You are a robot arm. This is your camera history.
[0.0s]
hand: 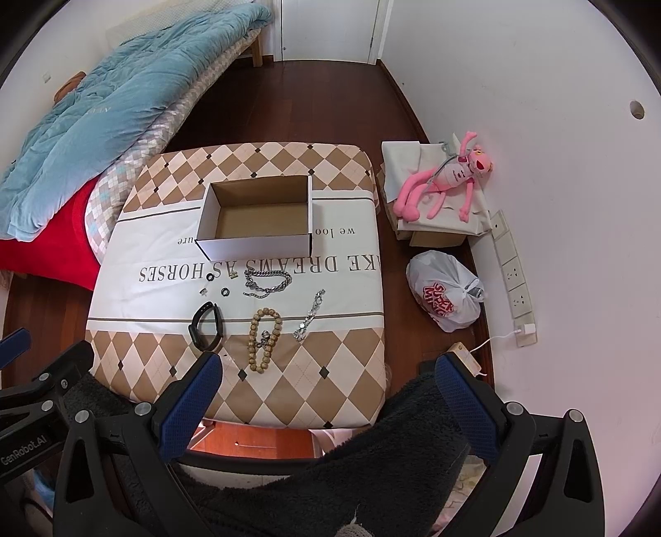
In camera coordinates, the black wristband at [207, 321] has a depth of 370 millimetres.
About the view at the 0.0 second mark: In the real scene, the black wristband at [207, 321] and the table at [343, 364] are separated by 223 millimetres, point to point.
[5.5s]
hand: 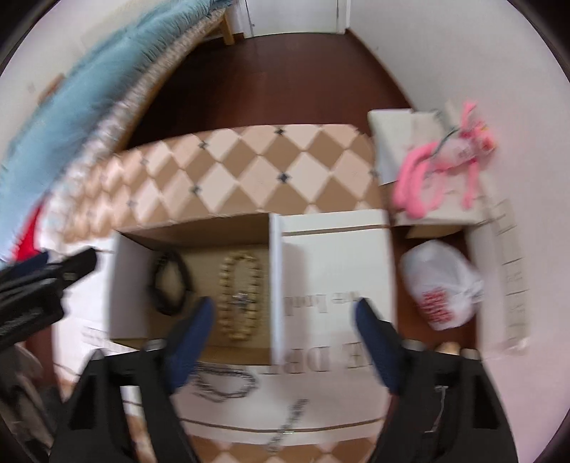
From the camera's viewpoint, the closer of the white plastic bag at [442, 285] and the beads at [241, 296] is the beads.
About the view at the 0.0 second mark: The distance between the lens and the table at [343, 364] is 364 millimetres.
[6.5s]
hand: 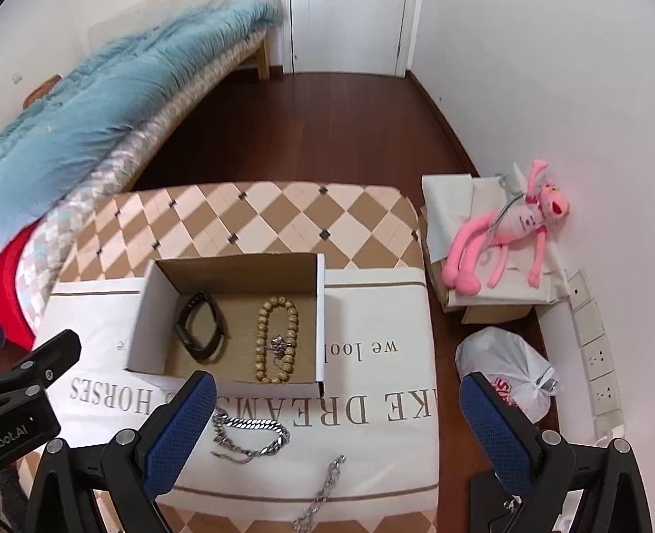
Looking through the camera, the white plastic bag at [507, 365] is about 562 millimetres away.
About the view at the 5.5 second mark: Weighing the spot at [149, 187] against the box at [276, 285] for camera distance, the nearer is the box at [276, 285].
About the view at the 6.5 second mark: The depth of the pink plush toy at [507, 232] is 668 millimetres.
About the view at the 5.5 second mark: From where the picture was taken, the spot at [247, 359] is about 158 millimetres away.
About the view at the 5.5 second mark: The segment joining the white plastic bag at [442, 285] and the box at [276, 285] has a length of 545 millimetres.
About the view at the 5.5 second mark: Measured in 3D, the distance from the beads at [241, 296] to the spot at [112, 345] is 222 millimetres.
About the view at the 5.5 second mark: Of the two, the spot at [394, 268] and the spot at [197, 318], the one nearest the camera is the spot at [197, 318].
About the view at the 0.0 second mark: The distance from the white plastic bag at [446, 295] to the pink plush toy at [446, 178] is 430 millimetres.
